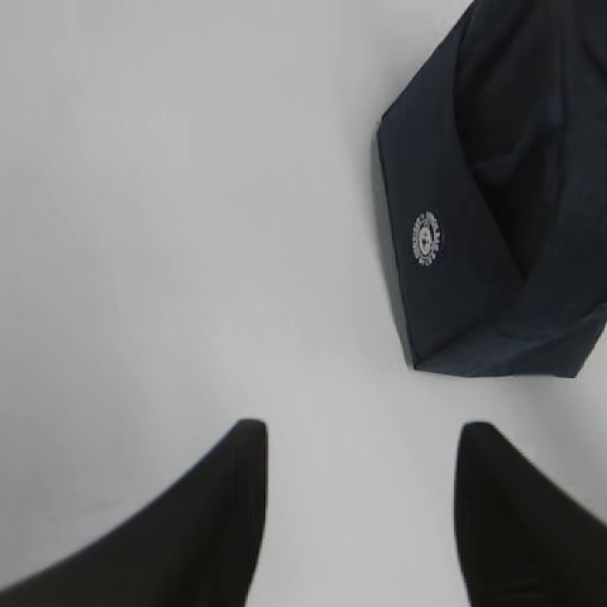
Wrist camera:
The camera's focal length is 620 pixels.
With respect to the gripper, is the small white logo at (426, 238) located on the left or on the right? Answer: right
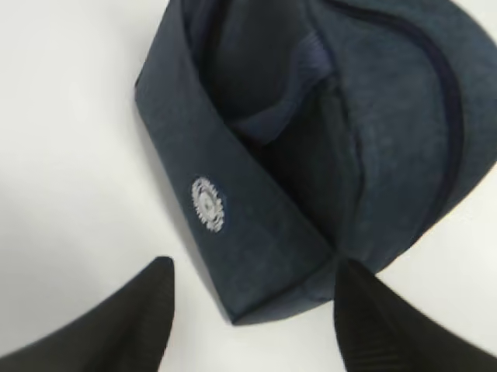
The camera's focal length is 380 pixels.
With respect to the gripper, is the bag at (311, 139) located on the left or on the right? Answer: right
